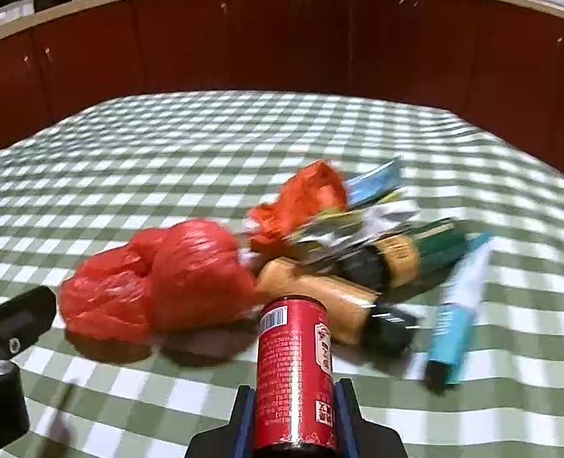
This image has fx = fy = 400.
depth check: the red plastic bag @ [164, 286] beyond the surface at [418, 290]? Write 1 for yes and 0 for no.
0
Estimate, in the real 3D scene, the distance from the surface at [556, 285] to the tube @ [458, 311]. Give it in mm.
About 78 millimeters, straight-line.
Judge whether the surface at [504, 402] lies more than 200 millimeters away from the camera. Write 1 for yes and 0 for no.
0
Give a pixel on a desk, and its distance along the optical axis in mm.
[517, 415], 124 millimeters
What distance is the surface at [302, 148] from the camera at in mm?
335 millimeters or so.
